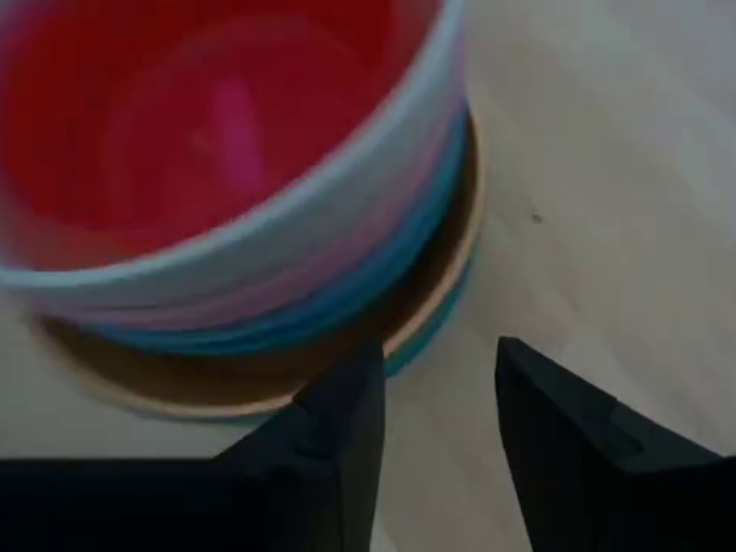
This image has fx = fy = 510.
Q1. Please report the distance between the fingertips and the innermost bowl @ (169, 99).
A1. It measures 13.5 cm.

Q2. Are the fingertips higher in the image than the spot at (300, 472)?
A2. Yes.

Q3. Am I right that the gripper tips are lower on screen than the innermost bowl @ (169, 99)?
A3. Yes.

